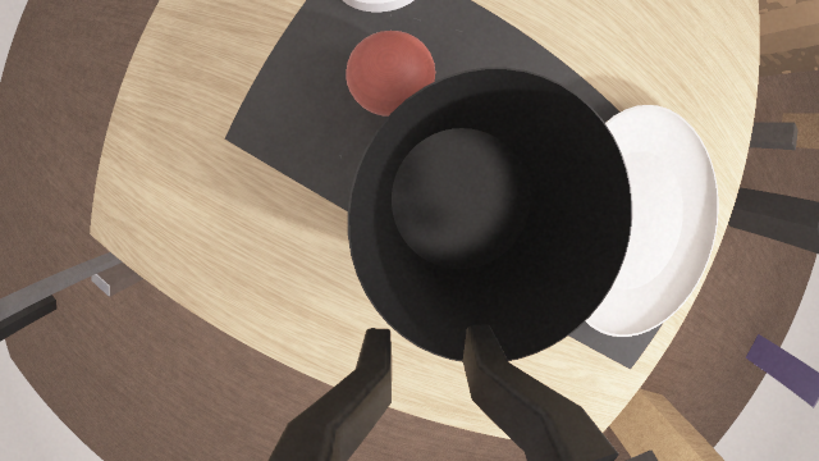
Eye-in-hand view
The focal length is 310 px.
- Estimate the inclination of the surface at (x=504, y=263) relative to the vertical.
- 12°
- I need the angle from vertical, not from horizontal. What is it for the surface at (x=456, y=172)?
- 90°
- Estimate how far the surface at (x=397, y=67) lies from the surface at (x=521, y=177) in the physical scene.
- 14.4 cm
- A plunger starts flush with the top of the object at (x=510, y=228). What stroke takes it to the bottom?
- 12.1 cm
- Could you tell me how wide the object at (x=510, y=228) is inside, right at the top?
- 15.5 cm
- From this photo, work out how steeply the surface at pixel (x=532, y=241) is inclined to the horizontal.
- 79°
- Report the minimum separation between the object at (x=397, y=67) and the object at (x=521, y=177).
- 1.5 cm
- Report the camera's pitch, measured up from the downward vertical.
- 12°
